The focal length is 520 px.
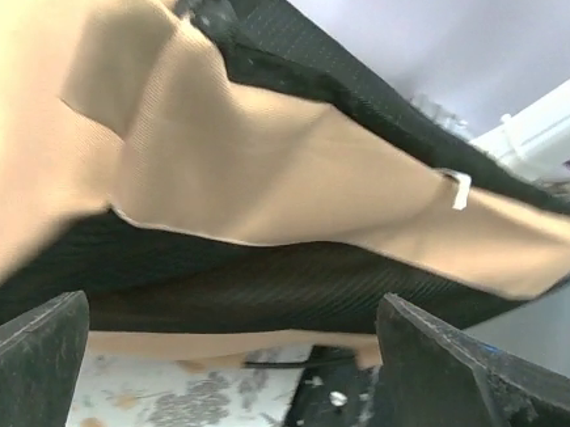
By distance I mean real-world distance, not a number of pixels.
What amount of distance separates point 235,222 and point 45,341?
103 millimetres

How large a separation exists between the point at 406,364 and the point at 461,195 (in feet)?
0.46

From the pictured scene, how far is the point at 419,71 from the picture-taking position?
81.7cm

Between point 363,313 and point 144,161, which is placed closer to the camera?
point 144,161

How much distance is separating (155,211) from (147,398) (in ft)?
1.06

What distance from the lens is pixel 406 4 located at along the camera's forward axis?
0.75m

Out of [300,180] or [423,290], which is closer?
[300,180]

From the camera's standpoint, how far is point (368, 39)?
0.80 metres

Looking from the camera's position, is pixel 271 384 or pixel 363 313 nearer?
pixel 363 313

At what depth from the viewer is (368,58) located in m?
0.82

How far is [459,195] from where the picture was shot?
24.6 cm

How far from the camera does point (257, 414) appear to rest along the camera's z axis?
481mm

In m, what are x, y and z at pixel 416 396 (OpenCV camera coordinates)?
(0.030, 0.042, 0.118)

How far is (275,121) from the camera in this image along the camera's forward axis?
0.17 meters

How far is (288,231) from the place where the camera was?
219 mm

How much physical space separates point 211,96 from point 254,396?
0.40 metres

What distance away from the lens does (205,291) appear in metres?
0.24

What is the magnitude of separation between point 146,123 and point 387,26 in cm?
69.6

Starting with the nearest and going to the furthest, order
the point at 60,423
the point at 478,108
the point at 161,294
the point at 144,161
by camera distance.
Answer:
the point at 60,423
the point at 144,161
the point at 161,294
the point at 478,108

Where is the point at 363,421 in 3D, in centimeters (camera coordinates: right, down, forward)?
(8.1, 21.4, 52.6)

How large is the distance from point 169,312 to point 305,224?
0.08 metres

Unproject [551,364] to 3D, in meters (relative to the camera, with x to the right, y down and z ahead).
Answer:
(0.346, 0.198, 0.688)

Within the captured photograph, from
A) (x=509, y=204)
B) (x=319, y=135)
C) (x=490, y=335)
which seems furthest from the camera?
(x=490, y=335)
